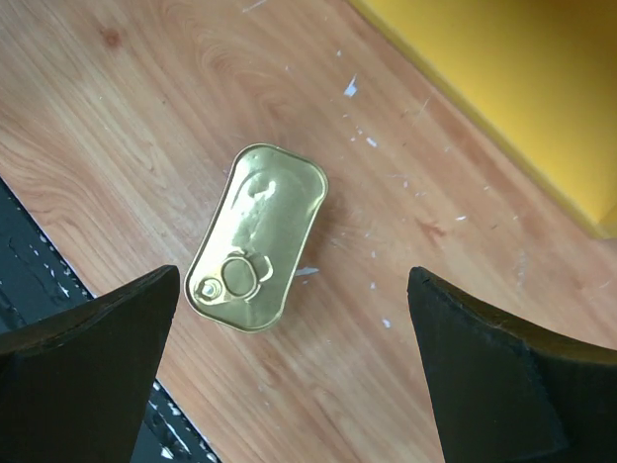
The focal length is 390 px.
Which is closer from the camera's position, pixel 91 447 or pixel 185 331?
pixel 91 447

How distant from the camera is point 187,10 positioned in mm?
274

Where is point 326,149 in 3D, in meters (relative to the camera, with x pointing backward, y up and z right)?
(-0.269, 0.057, 0.013)

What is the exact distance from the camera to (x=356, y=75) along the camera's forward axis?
276 mm

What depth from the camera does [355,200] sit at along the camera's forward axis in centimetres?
26.6

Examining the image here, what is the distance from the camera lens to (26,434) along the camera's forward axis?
0.072 m

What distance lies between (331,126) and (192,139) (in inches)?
3.84

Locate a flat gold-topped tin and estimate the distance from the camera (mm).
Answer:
[257, 237], 210 mm

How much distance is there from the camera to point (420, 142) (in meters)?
0.274

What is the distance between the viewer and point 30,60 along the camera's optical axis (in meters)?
0.263

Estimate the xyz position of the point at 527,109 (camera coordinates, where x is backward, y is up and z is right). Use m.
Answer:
(-0.270, 0.087, 0.156)

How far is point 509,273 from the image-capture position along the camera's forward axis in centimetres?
26.7

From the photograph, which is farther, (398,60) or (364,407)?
(398,60)

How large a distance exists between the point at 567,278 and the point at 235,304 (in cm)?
23.1

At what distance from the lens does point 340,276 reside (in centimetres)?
26.0

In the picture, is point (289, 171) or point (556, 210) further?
point (556, 210)

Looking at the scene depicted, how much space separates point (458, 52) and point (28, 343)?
0.296 m

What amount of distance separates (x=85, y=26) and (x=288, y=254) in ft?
0.734
